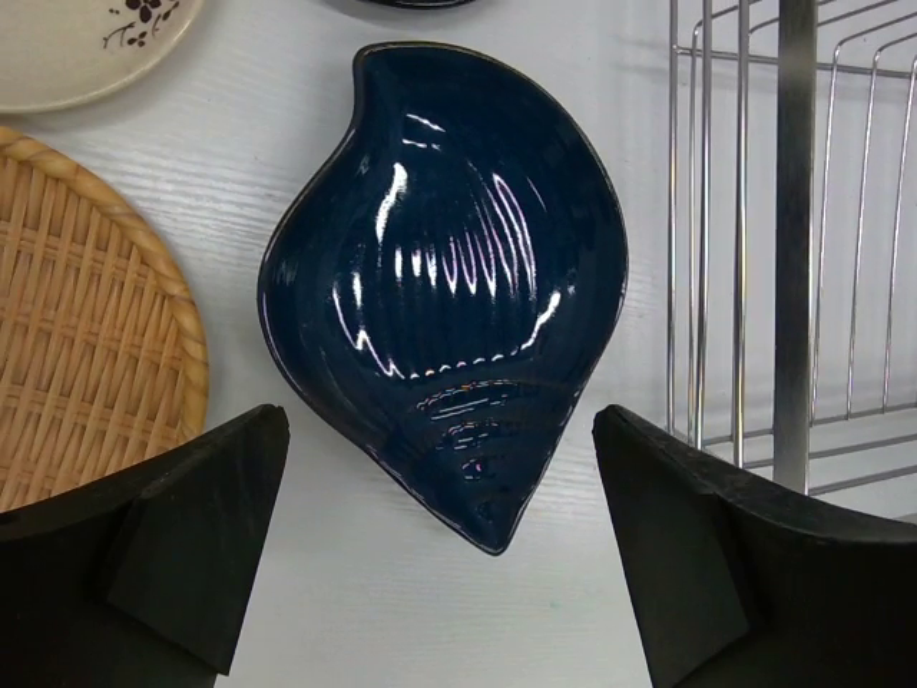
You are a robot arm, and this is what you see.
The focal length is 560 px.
Prompt: For someone behind the camera facing the same way, is the rack seen at (791, 359) on their left-hand side?
Response: No.

Prompt: If I poke the small cream plate seen at (68, 50) on its right side, will it slide toward the centre of the photo?
Response: No.

Prompt: Is the small cream plate seen at (68, 50)'s pixel x-coordinate less than half the image width?
Response: Yes.

